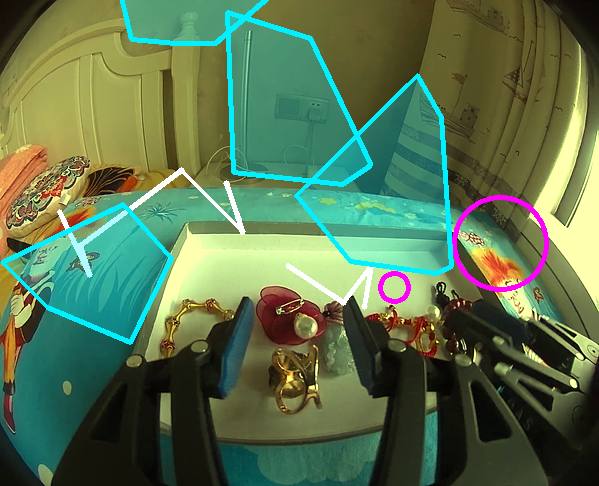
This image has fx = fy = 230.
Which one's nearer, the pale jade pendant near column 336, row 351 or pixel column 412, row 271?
pale jade pendant near column 336, row 351
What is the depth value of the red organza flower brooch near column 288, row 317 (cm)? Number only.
14.3
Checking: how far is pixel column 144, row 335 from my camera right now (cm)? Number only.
11.2
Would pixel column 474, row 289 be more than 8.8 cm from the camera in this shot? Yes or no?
Yes.
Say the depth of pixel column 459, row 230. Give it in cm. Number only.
30.6
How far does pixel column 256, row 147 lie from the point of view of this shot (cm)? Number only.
75.0
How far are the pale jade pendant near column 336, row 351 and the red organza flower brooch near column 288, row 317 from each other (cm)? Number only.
3.9
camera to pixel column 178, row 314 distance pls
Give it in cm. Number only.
14.9
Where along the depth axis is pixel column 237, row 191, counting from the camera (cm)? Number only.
29.8
